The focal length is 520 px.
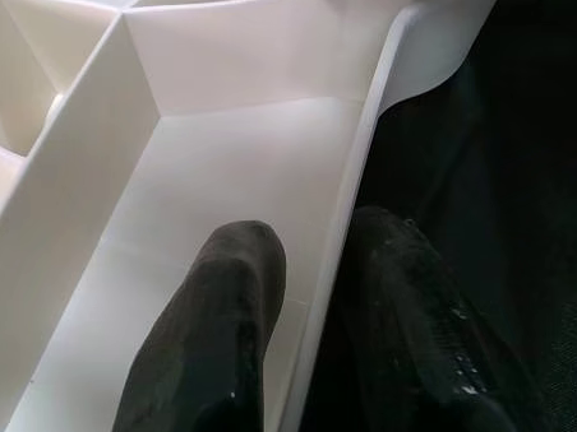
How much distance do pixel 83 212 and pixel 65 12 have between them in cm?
5.0

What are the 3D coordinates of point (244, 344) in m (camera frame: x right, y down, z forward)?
(-0.005, 0.015, 0.062)

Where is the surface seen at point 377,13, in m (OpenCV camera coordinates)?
(0.019, -0.044, 0.112)

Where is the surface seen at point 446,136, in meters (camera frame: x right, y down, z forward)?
(0.040, -0.020, 0.135)

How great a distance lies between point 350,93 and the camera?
0.448 ft

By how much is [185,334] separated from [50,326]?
6.9cm

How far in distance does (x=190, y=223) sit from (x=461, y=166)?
0.068 m

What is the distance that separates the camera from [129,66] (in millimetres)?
129

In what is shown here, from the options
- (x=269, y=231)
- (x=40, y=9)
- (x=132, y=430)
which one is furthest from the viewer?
(x=40, y=9)

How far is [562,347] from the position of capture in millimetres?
103

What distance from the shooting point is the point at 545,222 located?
0.118 metres

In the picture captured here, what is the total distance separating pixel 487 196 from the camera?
124mm

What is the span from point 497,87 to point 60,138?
0.111m

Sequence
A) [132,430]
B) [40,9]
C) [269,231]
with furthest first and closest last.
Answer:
1. [40,9]
2. [269,231]
3. [132,430]

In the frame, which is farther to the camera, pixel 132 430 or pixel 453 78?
pixel 453 78

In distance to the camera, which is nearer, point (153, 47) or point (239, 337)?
point (239, 337)

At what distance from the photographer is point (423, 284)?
6.9cm

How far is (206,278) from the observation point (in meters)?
0.071

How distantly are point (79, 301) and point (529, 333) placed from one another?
97mm

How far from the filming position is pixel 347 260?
84 millimetres

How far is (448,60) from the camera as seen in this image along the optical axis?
0.126m

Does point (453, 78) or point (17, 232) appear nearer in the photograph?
point (17, 232)

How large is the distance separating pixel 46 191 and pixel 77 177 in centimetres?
1.1
